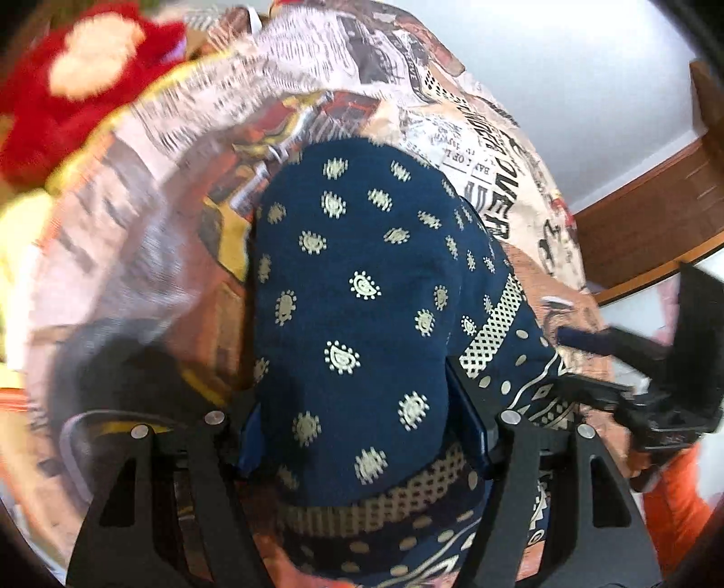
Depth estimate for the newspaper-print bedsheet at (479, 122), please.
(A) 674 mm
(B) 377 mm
(B)
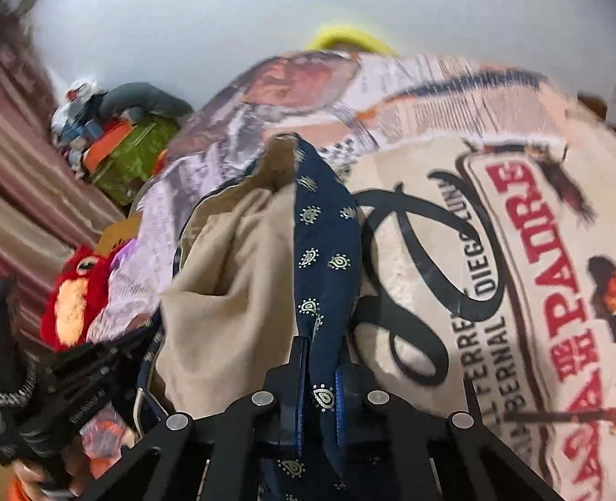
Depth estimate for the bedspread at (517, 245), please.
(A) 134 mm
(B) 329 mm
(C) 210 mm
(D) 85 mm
(A)
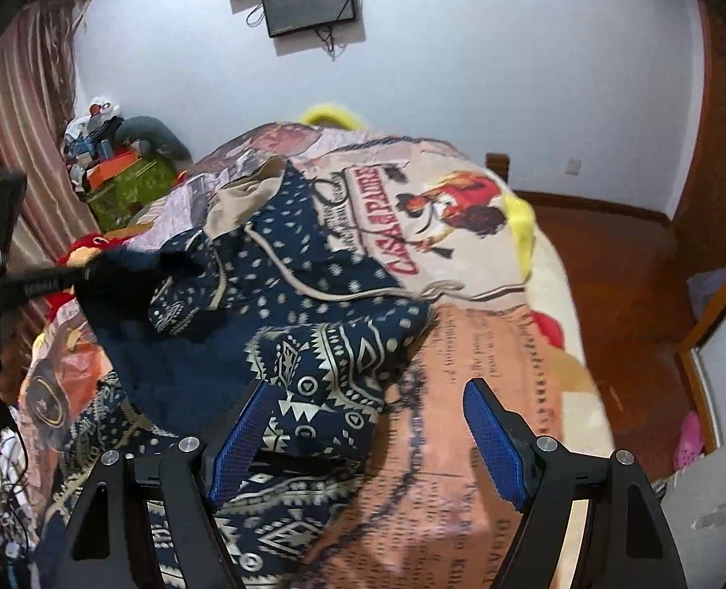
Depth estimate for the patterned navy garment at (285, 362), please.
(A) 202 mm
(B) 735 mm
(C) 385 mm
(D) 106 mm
(A)
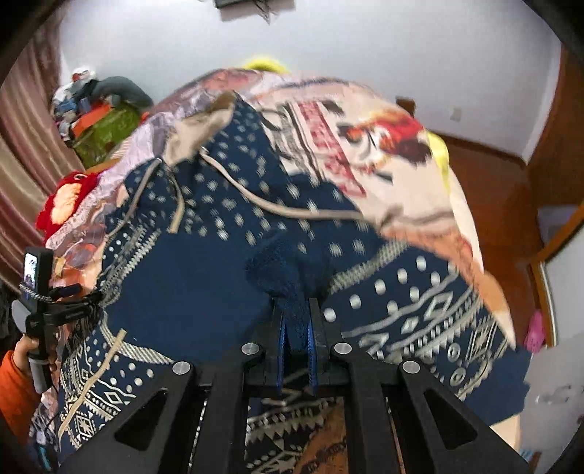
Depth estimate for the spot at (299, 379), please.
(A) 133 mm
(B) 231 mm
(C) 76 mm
(A)
